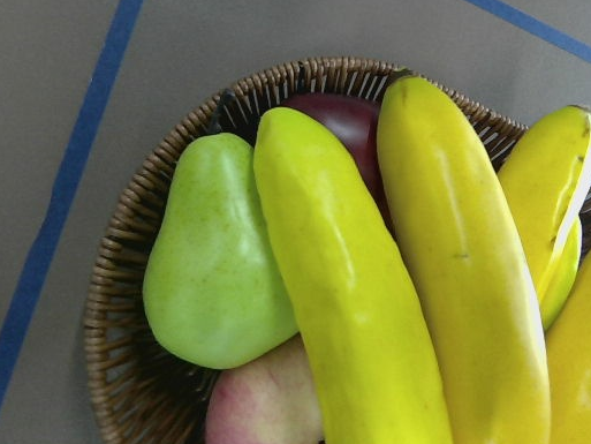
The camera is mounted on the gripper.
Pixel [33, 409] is 0.0 cm above the work surface.
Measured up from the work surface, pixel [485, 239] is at 11.6 cm.
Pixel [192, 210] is 6.1 cm above the work surface.
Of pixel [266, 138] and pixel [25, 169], pixel [266, 138] is higher.
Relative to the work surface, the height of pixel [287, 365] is 6.9 cm.
